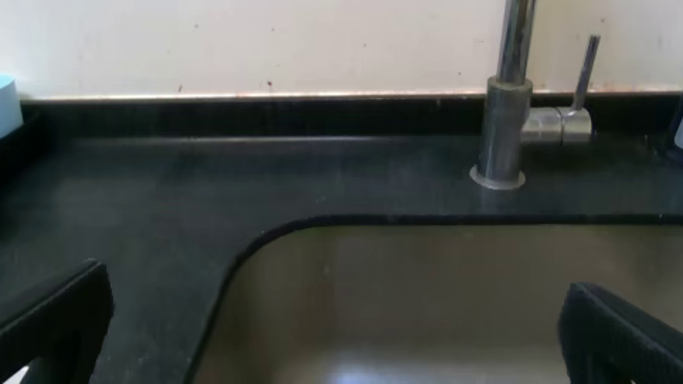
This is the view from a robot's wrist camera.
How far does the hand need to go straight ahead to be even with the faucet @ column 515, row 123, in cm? 28.3
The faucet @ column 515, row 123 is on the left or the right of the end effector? right
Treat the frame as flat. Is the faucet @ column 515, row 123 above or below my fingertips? above
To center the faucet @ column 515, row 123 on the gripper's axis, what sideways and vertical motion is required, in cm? 14.7 to the right, 10.3 down
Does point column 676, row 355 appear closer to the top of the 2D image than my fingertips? no
